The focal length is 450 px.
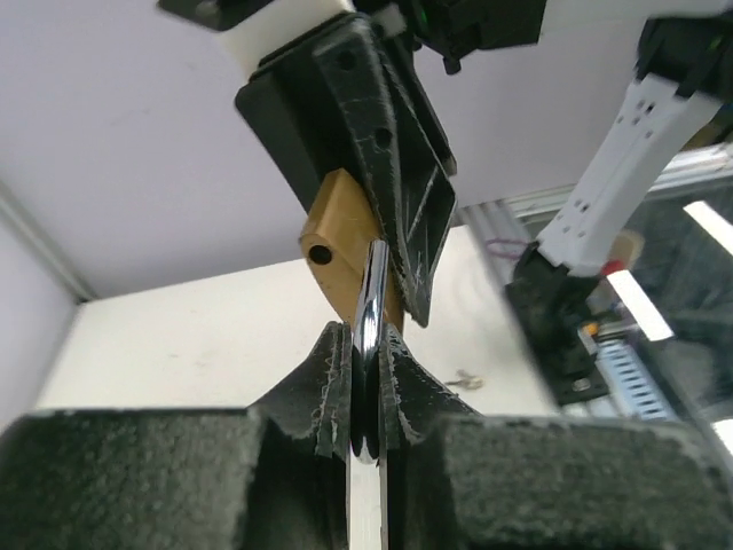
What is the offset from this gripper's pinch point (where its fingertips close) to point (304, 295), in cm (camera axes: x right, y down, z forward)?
(-10.2, 0.7, 57.9)

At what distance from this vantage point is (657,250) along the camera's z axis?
67.9cm

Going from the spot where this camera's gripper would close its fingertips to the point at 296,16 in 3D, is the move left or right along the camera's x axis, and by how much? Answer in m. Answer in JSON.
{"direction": "left", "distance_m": 0.029}

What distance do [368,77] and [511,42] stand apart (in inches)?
5.35

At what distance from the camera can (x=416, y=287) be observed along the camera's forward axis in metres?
0.195

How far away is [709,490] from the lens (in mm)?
30

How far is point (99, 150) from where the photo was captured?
670mm

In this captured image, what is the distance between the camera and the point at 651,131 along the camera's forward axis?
0.391 m

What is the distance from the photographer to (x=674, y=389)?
1.720ft

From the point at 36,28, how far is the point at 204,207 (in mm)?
311

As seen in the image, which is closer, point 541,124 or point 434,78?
point 434,78

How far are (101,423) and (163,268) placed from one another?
0.882 meters

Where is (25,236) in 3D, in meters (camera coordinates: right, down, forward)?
(-0.569, -0.072, 0.740)

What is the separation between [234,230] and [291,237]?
10.1 cm

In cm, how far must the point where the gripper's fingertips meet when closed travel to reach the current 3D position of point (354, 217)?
5.1

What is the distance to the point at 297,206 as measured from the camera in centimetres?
77.7

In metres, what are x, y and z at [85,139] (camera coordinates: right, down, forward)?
(-0.415, -0.207, 0.655)

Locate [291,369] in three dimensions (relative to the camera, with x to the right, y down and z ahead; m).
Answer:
(-0.106, 0.126, 0.630)

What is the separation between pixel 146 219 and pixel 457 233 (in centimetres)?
53.3

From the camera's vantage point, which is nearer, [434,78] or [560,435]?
[560,435]

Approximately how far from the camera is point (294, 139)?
0.631ft

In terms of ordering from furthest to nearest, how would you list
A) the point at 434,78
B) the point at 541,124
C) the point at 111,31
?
the point at 541,124 → the point at 434,78 → the point at 111,31

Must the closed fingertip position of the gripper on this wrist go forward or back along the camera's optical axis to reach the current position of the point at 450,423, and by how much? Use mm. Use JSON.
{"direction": "back", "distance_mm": 109}

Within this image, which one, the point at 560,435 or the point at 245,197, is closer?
the point at 560,435

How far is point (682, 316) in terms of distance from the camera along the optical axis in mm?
591

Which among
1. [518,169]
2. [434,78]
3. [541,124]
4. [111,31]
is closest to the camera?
[111,31]

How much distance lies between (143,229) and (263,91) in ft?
2.245
